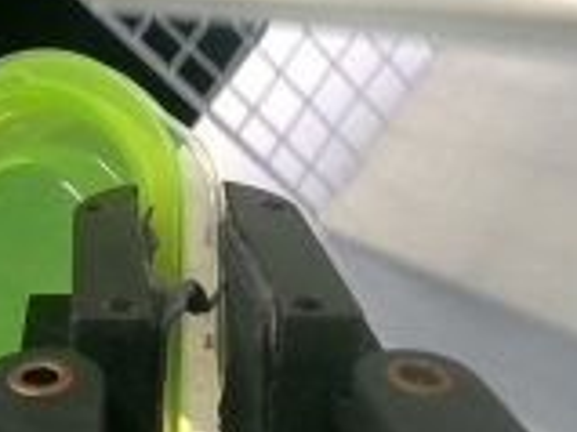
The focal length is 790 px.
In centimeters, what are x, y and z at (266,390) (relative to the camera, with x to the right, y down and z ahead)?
(-0.3, 1.8, 8.3)

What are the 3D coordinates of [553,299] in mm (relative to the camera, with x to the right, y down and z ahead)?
(101, 33, 343)

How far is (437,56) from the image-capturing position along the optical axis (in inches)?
18.31

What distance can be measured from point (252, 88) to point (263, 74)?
0.043 ft

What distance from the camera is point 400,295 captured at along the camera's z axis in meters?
0.407

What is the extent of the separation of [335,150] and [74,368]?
41.7cm

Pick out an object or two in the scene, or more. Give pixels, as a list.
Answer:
- wire rack (197,45)

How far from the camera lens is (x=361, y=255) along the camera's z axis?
1.428 ft

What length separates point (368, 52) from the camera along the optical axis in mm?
504

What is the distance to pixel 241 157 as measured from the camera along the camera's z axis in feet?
1.818

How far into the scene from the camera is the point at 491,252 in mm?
372

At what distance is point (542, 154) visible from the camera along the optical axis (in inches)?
15.19

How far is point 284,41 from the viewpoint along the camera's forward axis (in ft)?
1.964

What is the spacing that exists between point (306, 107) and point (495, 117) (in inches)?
4.77

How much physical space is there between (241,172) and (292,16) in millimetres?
323
